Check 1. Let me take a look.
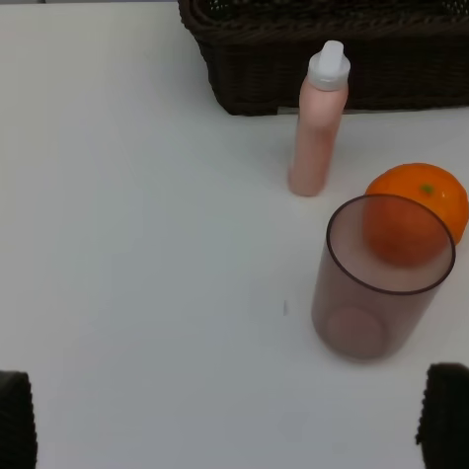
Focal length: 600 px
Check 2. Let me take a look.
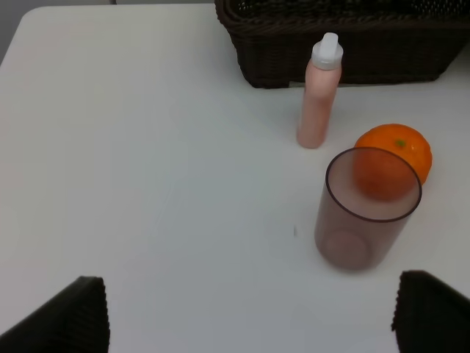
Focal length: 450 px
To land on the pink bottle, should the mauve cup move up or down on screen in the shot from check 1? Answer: Up
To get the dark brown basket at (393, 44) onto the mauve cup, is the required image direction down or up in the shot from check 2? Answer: Down
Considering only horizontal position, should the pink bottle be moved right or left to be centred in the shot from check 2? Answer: Left
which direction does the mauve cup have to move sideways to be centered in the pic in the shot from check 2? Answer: Left
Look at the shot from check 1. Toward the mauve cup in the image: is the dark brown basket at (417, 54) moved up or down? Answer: Down
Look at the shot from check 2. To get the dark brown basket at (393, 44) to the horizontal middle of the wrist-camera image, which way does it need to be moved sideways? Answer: Left
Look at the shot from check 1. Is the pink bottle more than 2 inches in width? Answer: Nope
